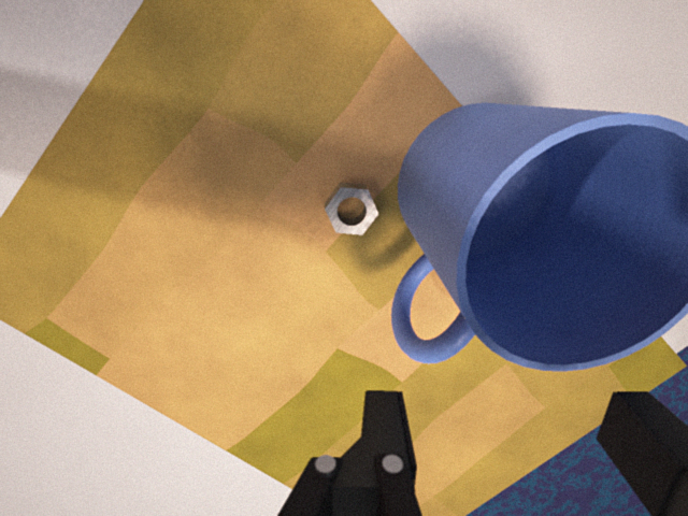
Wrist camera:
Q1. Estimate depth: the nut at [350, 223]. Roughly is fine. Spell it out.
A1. Twenty-two centimetres

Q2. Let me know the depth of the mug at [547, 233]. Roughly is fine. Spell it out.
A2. Twenty-one centimetres

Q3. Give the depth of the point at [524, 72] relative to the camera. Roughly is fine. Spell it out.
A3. Twenty-one centimetres

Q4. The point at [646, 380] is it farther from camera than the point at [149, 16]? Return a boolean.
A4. True

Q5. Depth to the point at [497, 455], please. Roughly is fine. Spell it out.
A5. Thirty-one centimetres

